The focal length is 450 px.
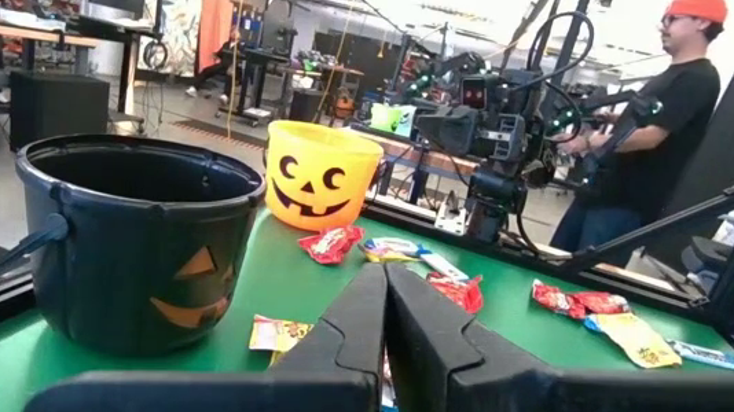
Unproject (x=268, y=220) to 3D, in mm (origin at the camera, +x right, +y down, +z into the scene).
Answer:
(-145, 21, 651)

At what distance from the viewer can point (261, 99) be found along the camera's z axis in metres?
4.801

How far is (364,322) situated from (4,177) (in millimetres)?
3365

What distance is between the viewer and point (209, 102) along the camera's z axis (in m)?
4.689

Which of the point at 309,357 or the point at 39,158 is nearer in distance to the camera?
the point at 309,357

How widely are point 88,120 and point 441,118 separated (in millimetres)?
3357

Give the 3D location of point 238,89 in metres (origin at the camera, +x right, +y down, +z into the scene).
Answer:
(-1.387, -1.251, 4.742)

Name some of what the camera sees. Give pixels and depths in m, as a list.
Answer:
- person (689,105): 1.690 m

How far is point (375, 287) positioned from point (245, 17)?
16.903ft

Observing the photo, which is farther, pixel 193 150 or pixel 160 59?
pixel 160 59

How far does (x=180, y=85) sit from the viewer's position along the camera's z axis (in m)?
4.518

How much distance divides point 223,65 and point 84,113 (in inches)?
70.69

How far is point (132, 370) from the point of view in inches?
12.36

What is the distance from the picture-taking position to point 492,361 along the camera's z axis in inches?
2.40

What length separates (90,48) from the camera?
3.399 meters

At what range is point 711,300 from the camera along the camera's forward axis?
688 millimetres

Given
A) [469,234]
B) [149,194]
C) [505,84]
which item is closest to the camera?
[149,194]

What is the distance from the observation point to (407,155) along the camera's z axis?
1833 millimetres
